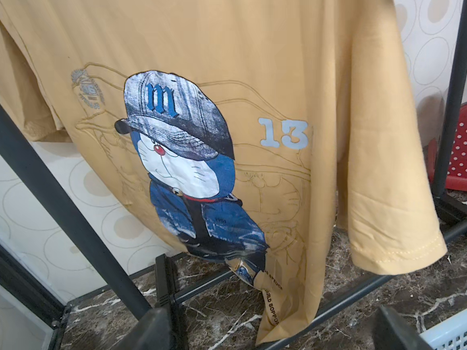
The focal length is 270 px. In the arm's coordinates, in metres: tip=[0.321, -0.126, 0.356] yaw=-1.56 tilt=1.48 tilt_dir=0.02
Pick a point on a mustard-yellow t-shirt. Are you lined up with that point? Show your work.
Mustard-yellow t-shirt: at (207, 51)
Where the gripper would land, going straight down: below the picture
Gap right in the picture ≈ -0.044 m
Gap up in the picture ≈ 0.195 m
Picture right, in the arm's axes = (cos(yaw), sin(yaw)) = (cos(-1.56), sin(-1.56)) = (0.011, -1.000)
Picture up, in the arm's axes = (-sin(yaw), cos(yaw)) = (1.000, 0.011)
Move = gap right * picture right + gap up * picture up = -0.044 * (0.011, -1.000) + 0.195 * (1.000, 0.011) = (0.195, 0.046) m
New position = tip + move = (0.321, -0.126) + (0.195, 0.046) = (0.516, -0.080) m
Length of the move = sqrt(0.195^2 + 0.046^2) = 0.200 m
Lined up (within 0.02 m)? 0.200 >= 0.02, so no
